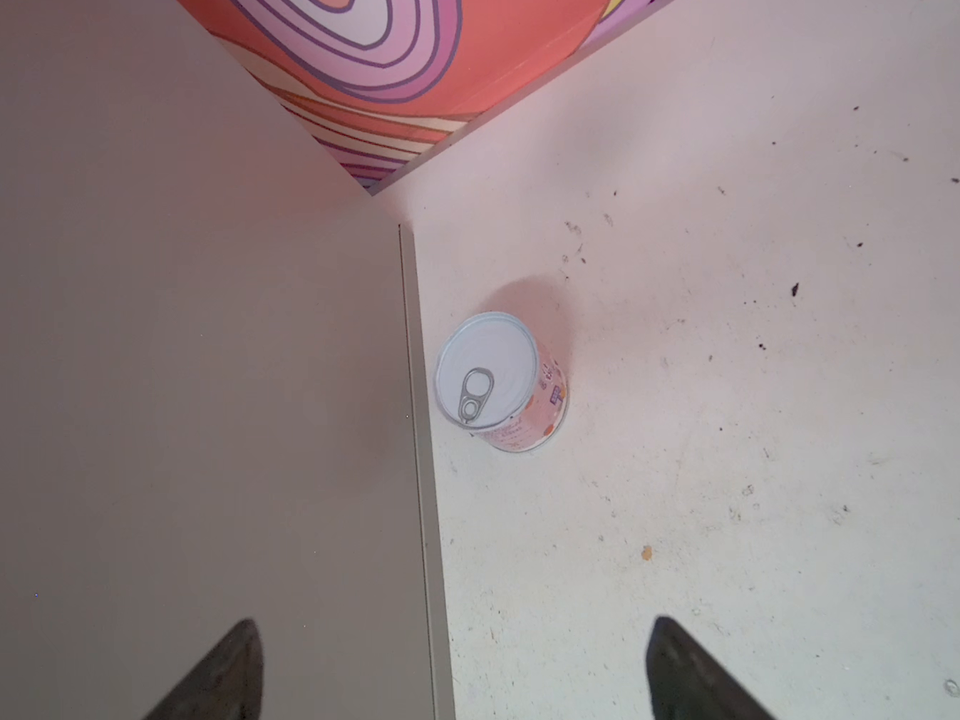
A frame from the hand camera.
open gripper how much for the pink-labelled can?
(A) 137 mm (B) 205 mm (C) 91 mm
(C) 91 mm
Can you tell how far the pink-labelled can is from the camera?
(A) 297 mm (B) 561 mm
(A) 297 mm
